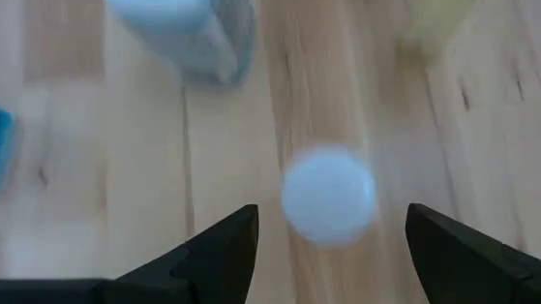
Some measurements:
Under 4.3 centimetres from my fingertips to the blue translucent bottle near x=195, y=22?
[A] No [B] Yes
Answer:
A
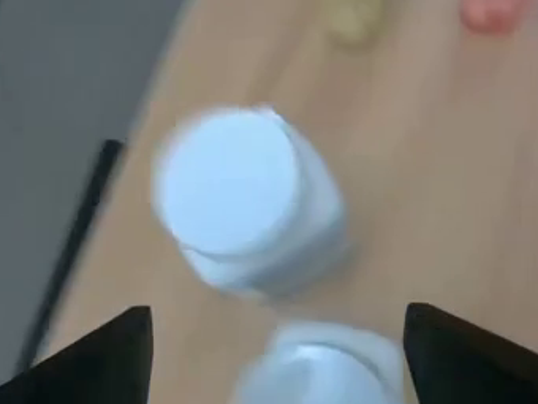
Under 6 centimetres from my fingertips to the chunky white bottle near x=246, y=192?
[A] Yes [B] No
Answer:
B
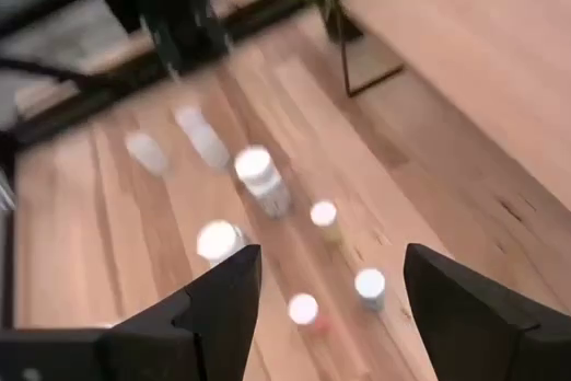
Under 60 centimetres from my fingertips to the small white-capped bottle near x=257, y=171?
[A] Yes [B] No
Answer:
A
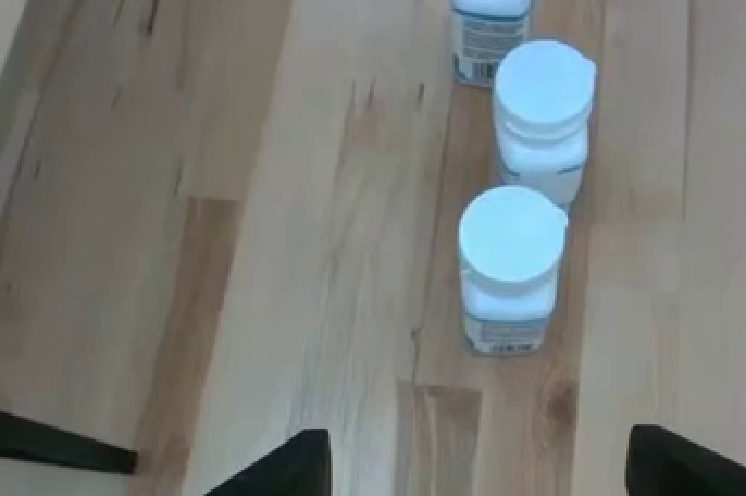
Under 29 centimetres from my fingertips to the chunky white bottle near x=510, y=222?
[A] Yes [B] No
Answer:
A
